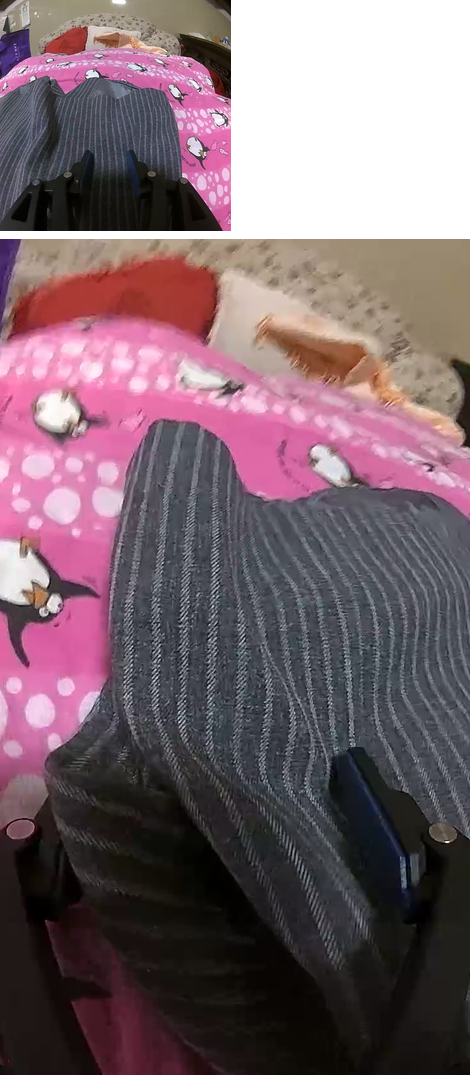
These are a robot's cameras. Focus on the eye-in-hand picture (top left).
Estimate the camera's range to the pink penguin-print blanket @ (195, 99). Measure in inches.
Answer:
8.4 in
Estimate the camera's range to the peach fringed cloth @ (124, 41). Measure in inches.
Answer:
22.0 in
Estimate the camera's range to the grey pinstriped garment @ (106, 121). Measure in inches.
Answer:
5.4 in
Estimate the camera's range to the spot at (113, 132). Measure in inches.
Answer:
5.0 in
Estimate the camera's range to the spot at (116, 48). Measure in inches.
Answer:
16.5 in
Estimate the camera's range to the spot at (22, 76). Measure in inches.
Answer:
9.8 in
